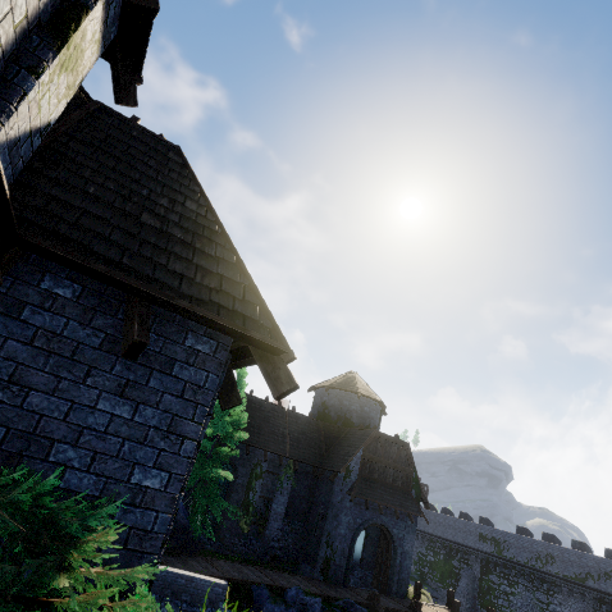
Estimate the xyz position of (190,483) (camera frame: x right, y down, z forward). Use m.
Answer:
(-6.18, 9.36, 21.69)

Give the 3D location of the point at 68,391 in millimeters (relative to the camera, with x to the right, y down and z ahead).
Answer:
(-2369, 845, 4006)

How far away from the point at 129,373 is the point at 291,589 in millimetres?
19586

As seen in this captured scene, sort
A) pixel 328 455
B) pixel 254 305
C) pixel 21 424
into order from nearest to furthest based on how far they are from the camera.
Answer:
pixel 21 424, pixel 254 305, pixel 328 455

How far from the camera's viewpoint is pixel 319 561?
2452cm

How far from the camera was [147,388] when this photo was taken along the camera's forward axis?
4385mm

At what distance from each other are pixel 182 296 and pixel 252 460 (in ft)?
78.6

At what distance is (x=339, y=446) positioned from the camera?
28.7 m

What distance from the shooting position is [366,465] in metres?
26.8

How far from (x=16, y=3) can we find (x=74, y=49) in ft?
3.06

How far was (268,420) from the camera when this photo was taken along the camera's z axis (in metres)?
27.9

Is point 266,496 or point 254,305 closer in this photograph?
point 254,305

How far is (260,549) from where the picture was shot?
24.9m

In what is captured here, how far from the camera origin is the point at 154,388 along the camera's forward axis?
4.42 m

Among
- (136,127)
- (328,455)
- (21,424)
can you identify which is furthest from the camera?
(328,455)

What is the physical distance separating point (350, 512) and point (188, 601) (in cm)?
1281

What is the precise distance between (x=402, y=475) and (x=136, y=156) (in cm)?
2750

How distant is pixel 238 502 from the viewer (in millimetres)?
25124

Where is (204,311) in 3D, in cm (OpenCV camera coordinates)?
(-109, 6, 430)

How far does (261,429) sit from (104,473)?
24.0 metres

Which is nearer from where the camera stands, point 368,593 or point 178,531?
point 178,531

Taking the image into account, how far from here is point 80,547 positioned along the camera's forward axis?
2616 millimetres

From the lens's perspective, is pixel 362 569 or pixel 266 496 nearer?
pixel 266 496
